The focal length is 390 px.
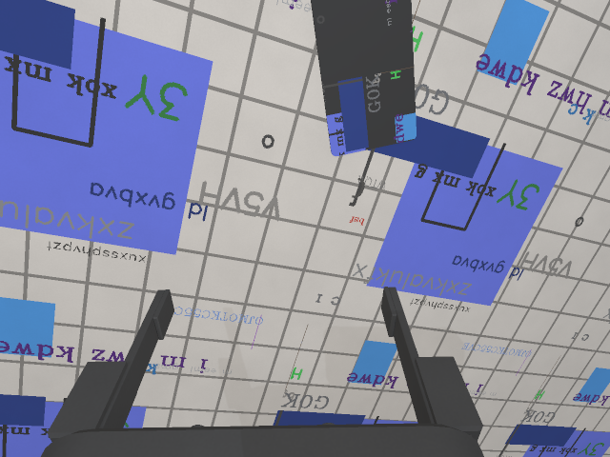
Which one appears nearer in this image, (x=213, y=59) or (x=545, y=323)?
(x=213, y=59)

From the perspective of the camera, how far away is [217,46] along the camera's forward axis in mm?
200

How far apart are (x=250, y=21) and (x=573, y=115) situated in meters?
0.213

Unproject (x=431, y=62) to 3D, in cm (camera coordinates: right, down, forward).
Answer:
(7.2, -9.5, 22.4)

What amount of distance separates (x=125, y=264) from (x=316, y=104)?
14.8 centimetres

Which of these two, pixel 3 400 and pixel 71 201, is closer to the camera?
pixel 71 201

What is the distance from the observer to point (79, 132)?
20.4 cm

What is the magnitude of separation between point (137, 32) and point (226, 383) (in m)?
0.232

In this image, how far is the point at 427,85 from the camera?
22.9 cm

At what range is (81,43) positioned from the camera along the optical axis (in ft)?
0.618

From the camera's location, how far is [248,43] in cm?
20.2

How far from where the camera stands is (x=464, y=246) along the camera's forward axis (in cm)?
28.0

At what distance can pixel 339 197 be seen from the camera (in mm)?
247

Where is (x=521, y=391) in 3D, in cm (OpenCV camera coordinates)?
(19.8, 15.0, 35.9)

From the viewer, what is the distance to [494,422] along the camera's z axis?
0.369 meters

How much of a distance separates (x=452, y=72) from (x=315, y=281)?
15.4 centimetres

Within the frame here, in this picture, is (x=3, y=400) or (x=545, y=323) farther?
(x=545, y=323)

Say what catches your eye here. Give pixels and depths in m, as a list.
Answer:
- card (366,71): 0.218 m
